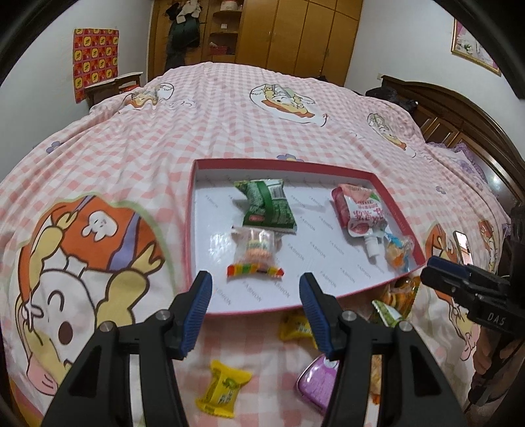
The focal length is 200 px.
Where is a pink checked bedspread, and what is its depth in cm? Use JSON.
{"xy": [230, 138], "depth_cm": 36.0}
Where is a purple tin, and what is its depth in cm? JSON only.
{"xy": [317, 378], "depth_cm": 12.2}
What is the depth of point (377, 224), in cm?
22.5
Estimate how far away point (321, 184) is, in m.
0.282
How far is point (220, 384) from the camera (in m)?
0.113
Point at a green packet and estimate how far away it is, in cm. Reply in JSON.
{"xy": [267, 207], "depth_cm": 19.5}
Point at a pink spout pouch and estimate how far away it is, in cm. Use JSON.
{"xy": [359, 210], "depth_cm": 22.0}
